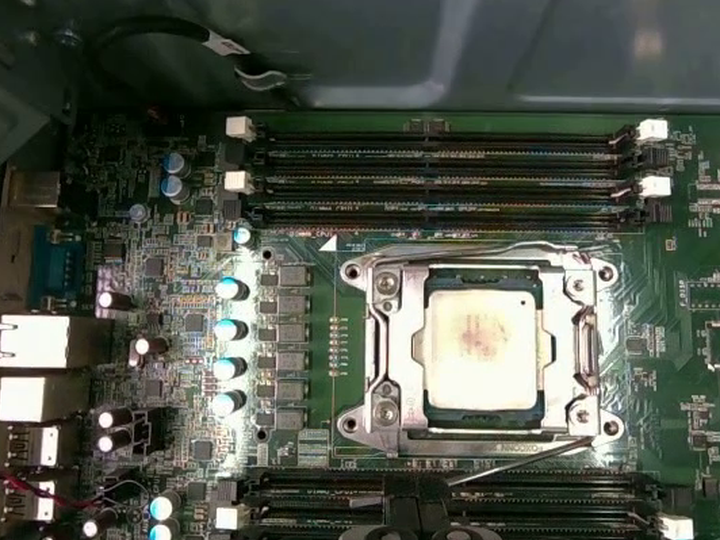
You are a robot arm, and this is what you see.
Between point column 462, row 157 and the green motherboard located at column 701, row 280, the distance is 10.1 centimeters.
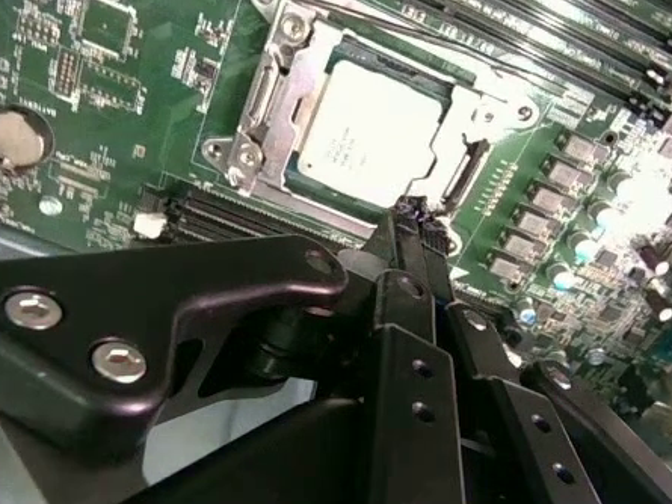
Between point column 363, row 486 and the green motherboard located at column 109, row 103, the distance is 18.5 centimeters.
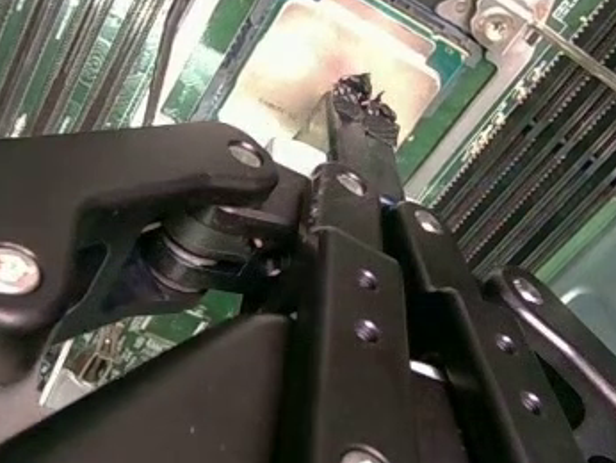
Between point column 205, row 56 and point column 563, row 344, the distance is 10.2 centimeters.
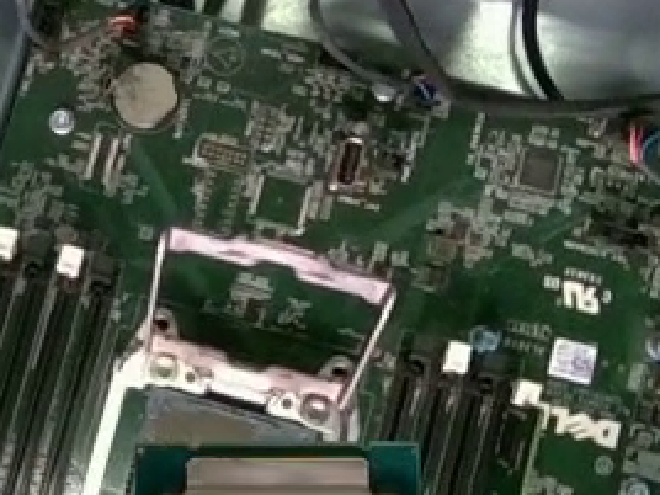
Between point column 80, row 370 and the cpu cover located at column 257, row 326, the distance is 5.5 centimeters.
